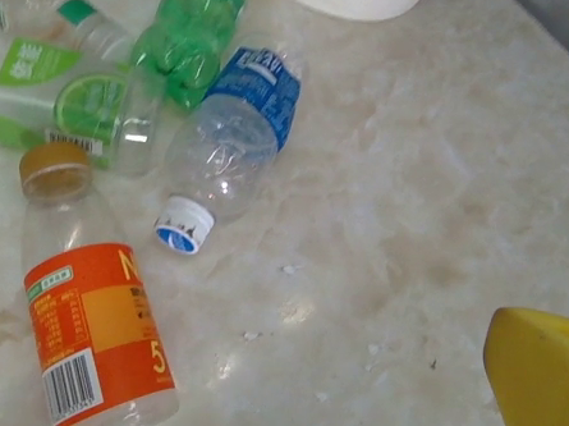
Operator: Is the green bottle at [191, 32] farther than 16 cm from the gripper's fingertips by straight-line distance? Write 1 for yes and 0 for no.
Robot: 1
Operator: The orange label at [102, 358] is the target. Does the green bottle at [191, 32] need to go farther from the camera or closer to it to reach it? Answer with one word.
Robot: closer
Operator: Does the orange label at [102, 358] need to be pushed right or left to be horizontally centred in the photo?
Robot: right
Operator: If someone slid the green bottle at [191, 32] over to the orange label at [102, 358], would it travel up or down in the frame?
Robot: down
